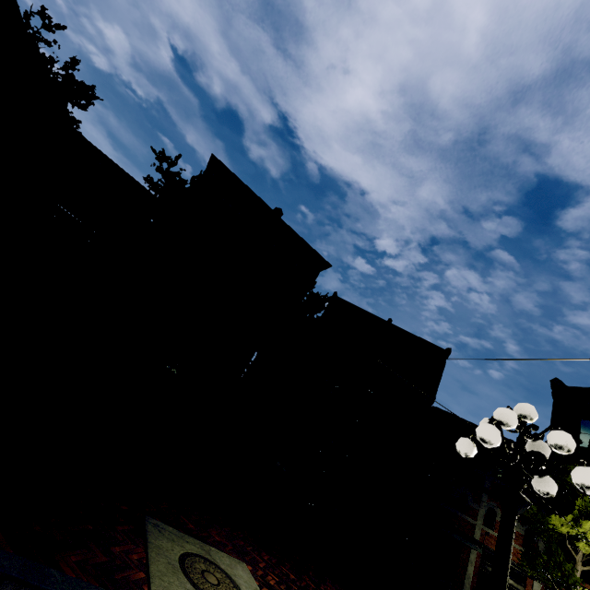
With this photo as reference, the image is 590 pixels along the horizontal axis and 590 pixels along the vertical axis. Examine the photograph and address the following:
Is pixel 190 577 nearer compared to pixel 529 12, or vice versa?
pixel 190 577

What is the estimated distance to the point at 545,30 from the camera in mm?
79625

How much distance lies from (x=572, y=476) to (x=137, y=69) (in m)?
107

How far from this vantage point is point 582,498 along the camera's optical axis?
14016mm

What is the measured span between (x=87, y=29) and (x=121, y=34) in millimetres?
7409

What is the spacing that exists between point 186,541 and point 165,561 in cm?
98

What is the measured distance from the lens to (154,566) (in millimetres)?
3580

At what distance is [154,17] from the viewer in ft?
251

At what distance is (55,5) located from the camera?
68.9 meters

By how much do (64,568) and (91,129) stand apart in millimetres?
100716

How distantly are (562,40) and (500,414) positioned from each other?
124412 mm

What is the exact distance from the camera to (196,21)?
260ft

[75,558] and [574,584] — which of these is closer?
[75,558]

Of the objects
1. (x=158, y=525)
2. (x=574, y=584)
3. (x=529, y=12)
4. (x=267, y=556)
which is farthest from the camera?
(x=529, y=12)

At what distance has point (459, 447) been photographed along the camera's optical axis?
13.2 ft

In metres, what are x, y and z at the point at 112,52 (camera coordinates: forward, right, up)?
(75.38, -46.52, 62.07)

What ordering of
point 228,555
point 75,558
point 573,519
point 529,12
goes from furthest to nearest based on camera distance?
point 529,12
point 573,519
point 228,555
point 75,558

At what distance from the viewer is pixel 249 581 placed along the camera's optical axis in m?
4.69

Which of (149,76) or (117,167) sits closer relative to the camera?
(117,167)

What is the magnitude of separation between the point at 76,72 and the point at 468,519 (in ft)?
360

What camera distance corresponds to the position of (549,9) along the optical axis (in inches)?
3071

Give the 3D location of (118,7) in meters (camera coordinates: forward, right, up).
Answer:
(73.44, -43.95, 71.49)

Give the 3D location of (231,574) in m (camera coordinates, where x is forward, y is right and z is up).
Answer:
(4.55, -0.97, -4.31)
